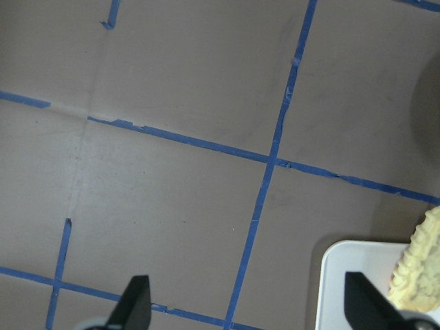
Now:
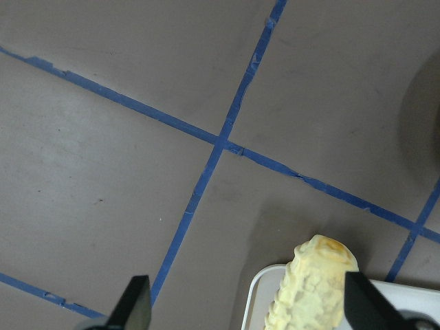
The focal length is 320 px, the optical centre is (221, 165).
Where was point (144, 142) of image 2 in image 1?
[211, 170]
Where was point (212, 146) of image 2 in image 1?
[265, 164]
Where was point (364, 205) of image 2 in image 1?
[394, 190]
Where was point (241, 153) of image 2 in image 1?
[289, 166]
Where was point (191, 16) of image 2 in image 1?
[233, 67]
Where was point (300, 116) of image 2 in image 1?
[331, 129]
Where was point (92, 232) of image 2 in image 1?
[181, 248]
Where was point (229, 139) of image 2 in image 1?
[278, 157]
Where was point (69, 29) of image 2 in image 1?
[141, 94]
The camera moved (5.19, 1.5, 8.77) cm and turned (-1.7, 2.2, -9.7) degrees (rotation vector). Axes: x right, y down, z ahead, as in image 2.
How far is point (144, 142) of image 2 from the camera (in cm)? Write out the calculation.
In image 1: (211, 170)
Lens distortion: small
Without the rotation = (211, 170) rotated by (1.7, -2.2, 9.7) degrees = (199, 158)
Disparity in x = 199 − 144 = 55 px
Pixels from centre = 199 − 221 = -22 px
Depth = (focal length × move right − pixels from centre × move ahead) ÷ disparity = (320 × 5.19 − (-22) × 8.77) ÷ 55 = (1660.8 − (-192.94)) ÷ 55 = 1853.74 ÷ 55 = 33.7 cm
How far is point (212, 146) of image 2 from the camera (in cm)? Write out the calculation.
In image 1: (265, 164)
Lens distortion: small
Without the rotation = (265, 164) rotated by (1.7, -2.2, 9.7) degrees = (253, 161)
Disparity in x = 253 − 212 = 41 px
Pixels from centre = 253 − 221 = 32 px
Depth = (focal length × move right − pixels from centre × move ahead) ÷ disparity = (320 × 5.19 − 32 × 8.77) ÷ 41 = (1660.8 − 280.64) ÷ 41 = 1380.16 ÷ 41 = 33.7 cm
